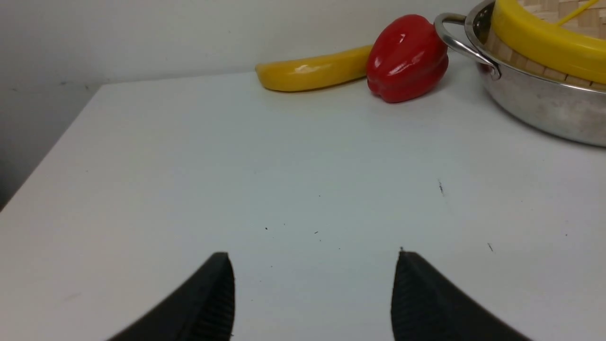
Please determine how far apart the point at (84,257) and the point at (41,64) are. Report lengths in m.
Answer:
0.334 m.
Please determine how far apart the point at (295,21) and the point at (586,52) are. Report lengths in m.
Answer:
0.307 m.
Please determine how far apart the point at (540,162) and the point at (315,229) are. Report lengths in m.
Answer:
0.212 m.
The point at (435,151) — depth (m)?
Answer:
0.402 m.
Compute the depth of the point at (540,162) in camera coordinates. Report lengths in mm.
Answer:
380 mm.
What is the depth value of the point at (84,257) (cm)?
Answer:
32.7 cm.
